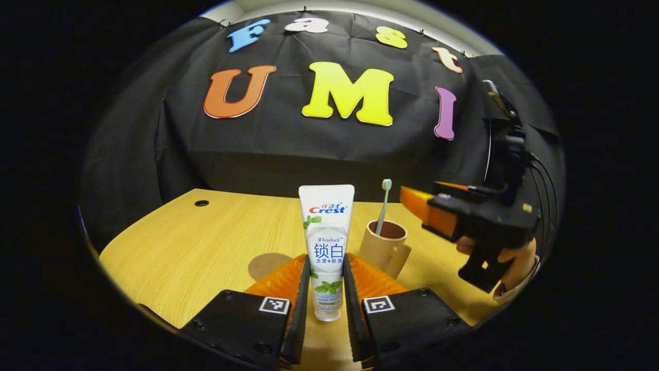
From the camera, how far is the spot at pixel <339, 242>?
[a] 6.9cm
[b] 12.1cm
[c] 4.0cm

[b]

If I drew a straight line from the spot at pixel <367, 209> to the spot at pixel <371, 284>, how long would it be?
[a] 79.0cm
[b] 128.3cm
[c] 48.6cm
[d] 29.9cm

[c]

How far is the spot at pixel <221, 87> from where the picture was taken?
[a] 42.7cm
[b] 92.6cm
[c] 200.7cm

[a]

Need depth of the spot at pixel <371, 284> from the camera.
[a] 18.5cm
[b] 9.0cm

[b]

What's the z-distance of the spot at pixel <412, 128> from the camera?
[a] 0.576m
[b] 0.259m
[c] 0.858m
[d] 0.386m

[a]

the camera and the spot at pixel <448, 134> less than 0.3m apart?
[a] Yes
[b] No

[b]

